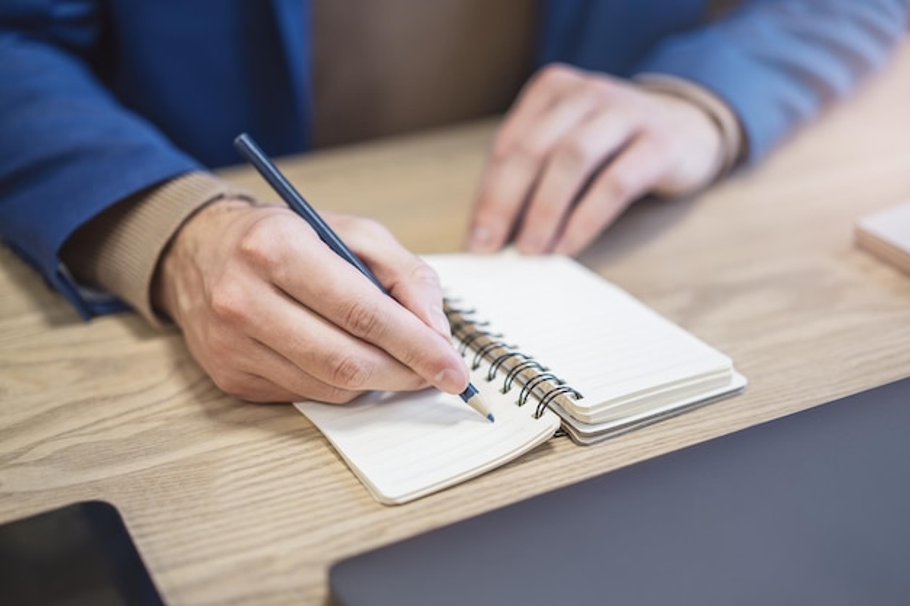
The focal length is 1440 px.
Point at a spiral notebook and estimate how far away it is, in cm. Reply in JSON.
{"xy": [526, 374], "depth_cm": 51.7}
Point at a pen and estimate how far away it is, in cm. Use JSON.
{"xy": [324, 234], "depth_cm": 52.3}
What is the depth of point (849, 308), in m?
0.600
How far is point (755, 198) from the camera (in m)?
0.726
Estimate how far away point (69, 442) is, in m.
0.506
